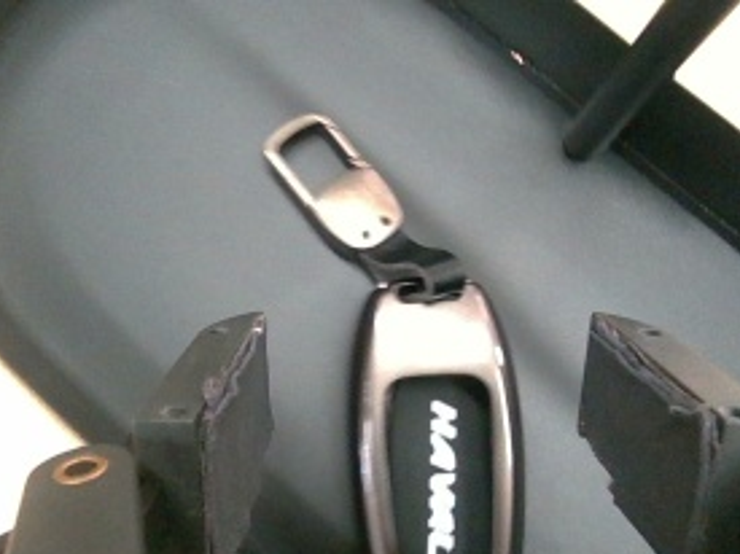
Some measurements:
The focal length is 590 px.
<question>I'd like to know the width of the metal clasp. Report lengths in mm. A rough figure will do.</question>
<answer>21 mm wide.</answer>
